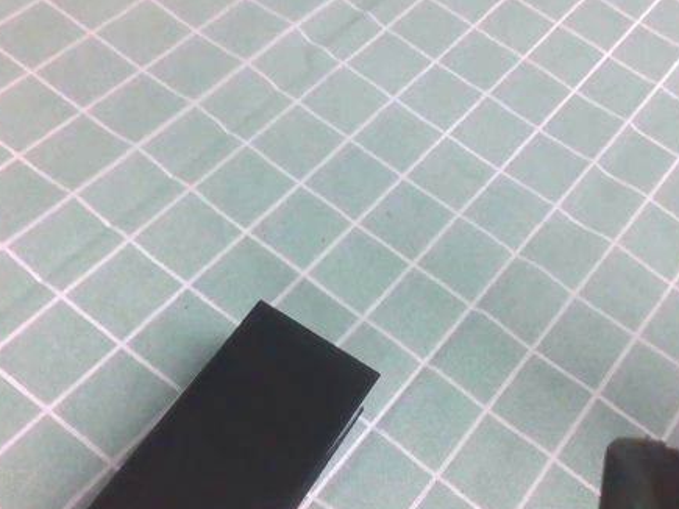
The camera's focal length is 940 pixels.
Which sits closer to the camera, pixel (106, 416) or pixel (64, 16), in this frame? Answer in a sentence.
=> From the camera's viewpoint, the closer of pixel (106, 416) and pixel (64, 16) is pixel (106, 416).
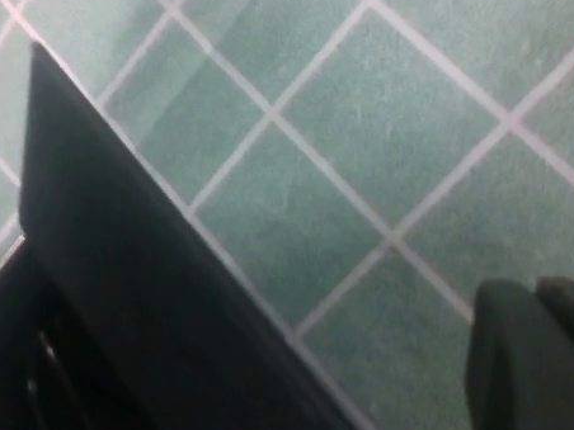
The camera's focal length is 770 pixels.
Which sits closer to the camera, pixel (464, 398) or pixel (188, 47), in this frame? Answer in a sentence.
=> From the camera's viewpoint, the closer of pixel (464, 398) and pixel (188, 47) is pixel (464, 398).
